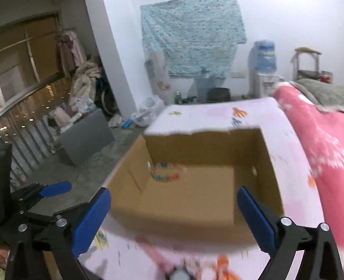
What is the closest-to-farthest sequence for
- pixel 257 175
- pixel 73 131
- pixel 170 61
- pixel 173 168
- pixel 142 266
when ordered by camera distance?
pixel 142 266 < pixel 257 175 < pixel 173 168 < pixel 73 131 < pixel 170 61

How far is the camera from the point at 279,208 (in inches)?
5.79

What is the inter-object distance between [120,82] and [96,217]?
149.7 centimetres

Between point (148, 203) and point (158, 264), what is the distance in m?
0.130

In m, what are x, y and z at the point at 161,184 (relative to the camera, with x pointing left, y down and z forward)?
(0.023, 0.098, 0.338)

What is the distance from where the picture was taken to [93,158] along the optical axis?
1.325 metres

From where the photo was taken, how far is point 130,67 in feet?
4.477

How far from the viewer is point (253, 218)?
76 millimetres

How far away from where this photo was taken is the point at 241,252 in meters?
0.180

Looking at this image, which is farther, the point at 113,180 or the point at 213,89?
the point at 213,89

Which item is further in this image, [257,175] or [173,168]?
[173,168]

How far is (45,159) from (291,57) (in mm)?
3138

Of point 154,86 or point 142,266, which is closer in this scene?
point 142,266

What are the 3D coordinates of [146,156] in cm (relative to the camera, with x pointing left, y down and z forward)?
(5.7, 3.6, 34.5)

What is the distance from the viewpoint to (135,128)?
5.311 feet

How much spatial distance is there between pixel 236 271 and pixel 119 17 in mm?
1721

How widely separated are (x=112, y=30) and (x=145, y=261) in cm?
151.6

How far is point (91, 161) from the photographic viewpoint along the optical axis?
1.295m

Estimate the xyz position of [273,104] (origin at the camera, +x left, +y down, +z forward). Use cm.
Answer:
(-36.0, -13.1, 46.6)

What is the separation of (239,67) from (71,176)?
1954 mm

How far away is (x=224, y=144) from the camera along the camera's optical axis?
298 mm

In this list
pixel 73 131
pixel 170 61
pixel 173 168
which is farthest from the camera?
pixel 170 61

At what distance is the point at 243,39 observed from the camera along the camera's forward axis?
1.224 metres
